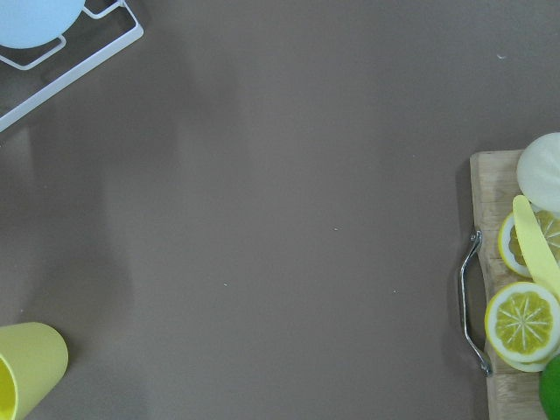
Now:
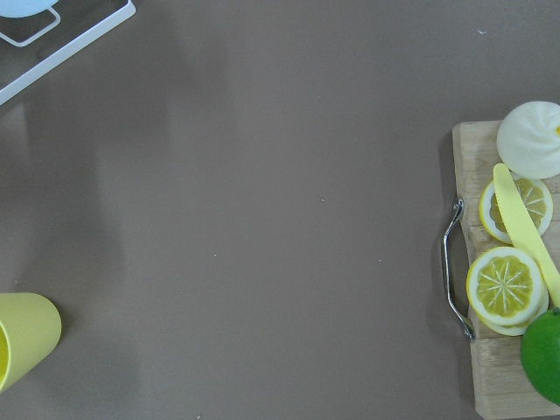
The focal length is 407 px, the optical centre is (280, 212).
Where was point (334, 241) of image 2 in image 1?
[348, 272]
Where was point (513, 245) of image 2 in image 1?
[532, 279]
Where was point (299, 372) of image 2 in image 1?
[311, 405]
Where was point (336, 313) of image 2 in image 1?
[349, 346]
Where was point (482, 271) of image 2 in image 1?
[501, 307]
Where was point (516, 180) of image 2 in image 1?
[537, 213]
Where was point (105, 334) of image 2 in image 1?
[112, 365]
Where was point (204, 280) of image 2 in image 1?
[214, 310]
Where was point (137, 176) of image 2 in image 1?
[146, 203]
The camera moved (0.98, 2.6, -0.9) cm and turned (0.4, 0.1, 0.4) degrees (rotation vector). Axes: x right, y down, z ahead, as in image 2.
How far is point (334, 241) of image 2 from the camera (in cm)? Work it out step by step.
Match in image 1: (348, 272)
Lens distortion: small
With the camera's turn undone = (348, 272) rotated by (-0.4, -0.1, -0.4) degrees = (348, 274)
Shift in y = 274 - 241 = 33 px
Pixels from centre = 274 - 212 = 62 px
Depth = (focal length · move down - pixels from centre · move ahead) / shift = (407 · 2.6 - 62 · (-0.9)) / 33 = (1058.2 - (-55.8)) / 33 = 1114 / 33 = 33.8 cm
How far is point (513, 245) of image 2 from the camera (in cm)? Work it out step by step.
Match in image 1: (532, 279)
Lens distortion: small
With the camera's turn undone = (532, 279) rotated by (-0.4, -0.1, -0.4) degrees = (532, 280)
Shift in y = 280 - 245 = 35 px
Pixels from centre = 280 - 212 = 68 px
Depth = (focal length · move down - pixels from centre · move ahead) / shift = (407 · 2.6 - 68 · (-0.9)) / 35 = (1058.2 - (-61.2)) / 35 = 1119.4 / 35 = 32.0 cm
